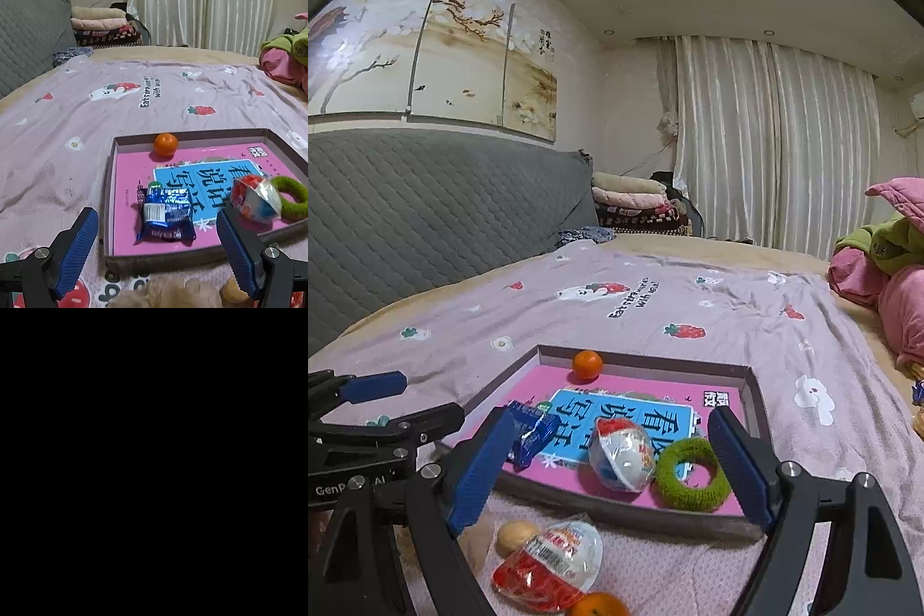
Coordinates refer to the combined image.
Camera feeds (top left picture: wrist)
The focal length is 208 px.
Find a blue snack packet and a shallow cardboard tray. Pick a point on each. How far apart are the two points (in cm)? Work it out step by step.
Blue snack packet: pixel (166, 218), depth ≈ 20.9 cm
Shallow cardboard tray: pixel (109, 195), depth ≈ 24.6 cm
Offset in the image plane ≈ 7.1 cm
Depth offset = 24.6 − 20.9 = 3.7 cm
Distance = √(offset in the image plane² + depth offset²) = √(7.1² + 3.7²) = 8.0 cm
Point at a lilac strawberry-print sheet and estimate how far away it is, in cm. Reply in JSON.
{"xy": [62, 134], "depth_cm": 38.3}
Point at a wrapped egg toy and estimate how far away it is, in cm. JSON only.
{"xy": [255, 201], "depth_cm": 20.3}
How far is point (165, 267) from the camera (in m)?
0.181
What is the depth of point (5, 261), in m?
0.163
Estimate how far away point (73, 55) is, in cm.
112.2
